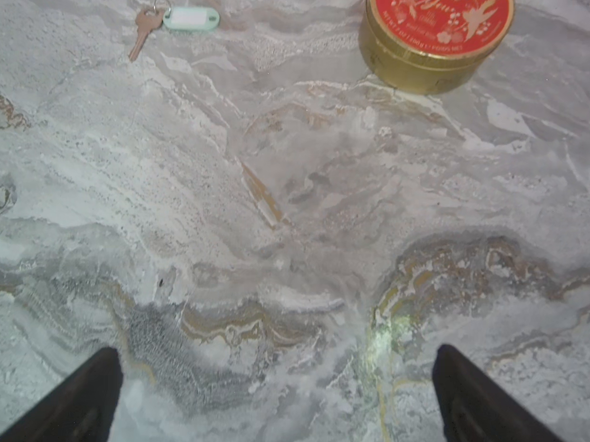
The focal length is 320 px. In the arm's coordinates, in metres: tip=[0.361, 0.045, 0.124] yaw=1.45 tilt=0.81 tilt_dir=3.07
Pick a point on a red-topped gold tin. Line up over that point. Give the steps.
Red-topped gold tin: pixel (439, 0)
Going straight down, the gripper lands at: (280, 332)
Gap right in the picture ~ 0.115 m
Gap up in the picture ~ 0.202 m
Picture right, in the arm's axes = (cos(yaw), sin(yaw)) = (cos(1.45), sin(1.45)) = (0.121, 0.993)
Picture up, in the arm's axes = (-sin(yaw), cos(yaw)) = (-0.993, 0.121)
Move = gap right * picture right + gap up * picture up = 0.115 * (0.121, 0.993) + 0.202 * (-0.993, 0.121) = (-0.187, 0.139) m
Target = tip + move = (0.361, 0.045) + (-0.187, 0.139) = (0.174, 0.184) m
Length of the move = sqrt((-0.187)**2 + 0.139**2) = 0.233 m
Lined up already (within 0.02 m)? 0.233 >= 0.02, so no
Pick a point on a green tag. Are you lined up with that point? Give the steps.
Green tag: pixel (183, 18)
Going straight down, the gripper lands at: (280, 332)
Gap right in the picture ~ -0.080 m
Gap up in the picture ~ 0.234 m
Picture right, in the arm's axes = (cos(yaw), sin(yaw)) = (cos(1.45), sin(1.45)) = (0.121, 0.993)
Picture up, in the arm's axes = (-sin(yaw), cos(yaw)) = (-0.993, 0.121)
Move = gap right * picture right + gap up * picture up = -0.080 * (0.121, 0.993) + 0.234 * (-0.993, 0.121) = (-0.242, -0.051) m
Target = tip + move = (0.361, 0.045) + (-0.242, -0.051) = (0.119, -0.006) m
Length of the move = sqrt((-0.242)**2 + (-0.051)**2) = 0.247 m
Lined up (within 0.02 m)? 0.247 >= 0.02, so no
